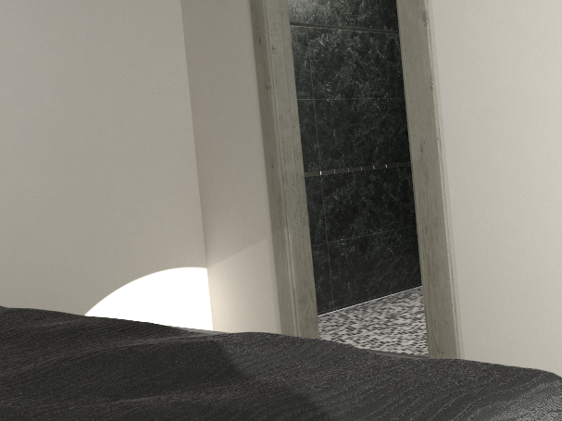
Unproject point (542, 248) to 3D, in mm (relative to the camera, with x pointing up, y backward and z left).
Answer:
(-152, -3058, -1014)

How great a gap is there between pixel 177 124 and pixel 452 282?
2553 millimetres

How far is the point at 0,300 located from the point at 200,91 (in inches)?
67.0

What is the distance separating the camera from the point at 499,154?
124 inches

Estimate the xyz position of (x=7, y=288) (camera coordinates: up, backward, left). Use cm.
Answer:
(-41, -467, 144)

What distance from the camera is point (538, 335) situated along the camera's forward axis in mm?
3116

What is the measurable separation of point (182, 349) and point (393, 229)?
5192 millimetres

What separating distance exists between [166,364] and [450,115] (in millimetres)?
2083

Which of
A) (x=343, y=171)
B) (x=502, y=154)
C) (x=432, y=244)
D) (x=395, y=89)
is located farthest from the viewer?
(x=395, y=89)

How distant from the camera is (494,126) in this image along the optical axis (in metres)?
3.16

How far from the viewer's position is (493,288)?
3.25 metres

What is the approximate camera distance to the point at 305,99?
6.09 metres

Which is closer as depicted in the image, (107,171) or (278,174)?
(278,174)

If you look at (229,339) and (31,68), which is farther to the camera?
(31,68)

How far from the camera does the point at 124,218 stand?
5123mm

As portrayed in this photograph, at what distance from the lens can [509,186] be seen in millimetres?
3140

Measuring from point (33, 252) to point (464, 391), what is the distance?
395cm

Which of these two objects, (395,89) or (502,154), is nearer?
(502,154)

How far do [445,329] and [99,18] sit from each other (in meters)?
2.90

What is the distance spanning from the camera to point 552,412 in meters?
1.16

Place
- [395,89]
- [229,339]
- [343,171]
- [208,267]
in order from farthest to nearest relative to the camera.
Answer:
[395,89]
[343,171]
[208,267]
[229,339]

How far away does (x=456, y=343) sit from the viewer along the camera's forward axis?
3427 mm

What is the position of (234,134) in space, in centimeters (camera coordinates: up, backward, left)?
(46, -497, 27)
